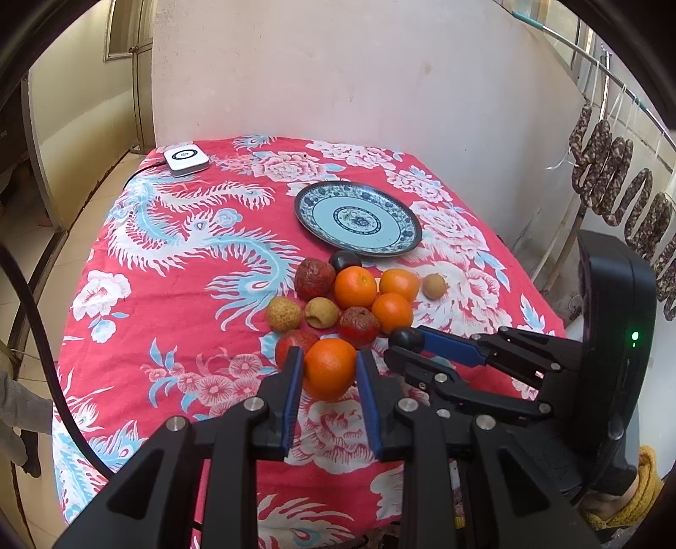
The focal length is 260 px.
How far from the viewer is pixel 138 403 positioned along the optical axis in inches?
4.94

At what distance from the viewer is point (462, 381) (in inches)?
4.83

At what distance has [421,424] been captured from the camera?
6.6 cm

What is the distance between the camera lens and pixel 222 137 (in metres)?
0.392

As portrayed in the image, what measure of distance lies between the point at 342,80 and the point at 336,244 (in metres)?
0.367

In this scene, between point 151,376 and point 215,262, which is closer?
point 151,376

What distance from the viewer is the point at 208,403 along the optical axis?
14.0 centimetres

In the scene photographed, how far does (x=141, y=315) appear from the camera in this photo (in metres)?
0.166

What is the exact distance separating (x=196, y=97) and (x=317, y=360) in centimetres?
47.0

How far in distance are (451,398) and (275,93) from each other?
1.628 ft

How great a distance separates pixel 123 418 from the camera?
115 mm

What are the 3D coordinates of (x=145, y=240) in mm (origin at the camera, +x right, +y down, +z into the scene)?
(-185, -49, 214)

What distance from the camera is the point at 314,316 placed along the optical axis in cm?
17.9

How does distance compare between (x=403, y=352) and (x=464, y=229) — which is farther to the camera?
(x=464, y=229)

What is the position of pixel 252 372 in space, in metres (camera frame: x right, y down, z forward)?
(-0.049, 0.055, 0.161)

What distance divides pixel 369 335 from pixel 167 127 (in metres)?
0.481

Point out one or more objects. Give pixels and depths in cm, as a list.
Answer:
- large round orange [331, 367]: 11.7 cm

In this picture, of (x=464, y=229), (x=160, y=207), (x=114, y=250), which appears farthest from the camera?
(x=464, y=229)
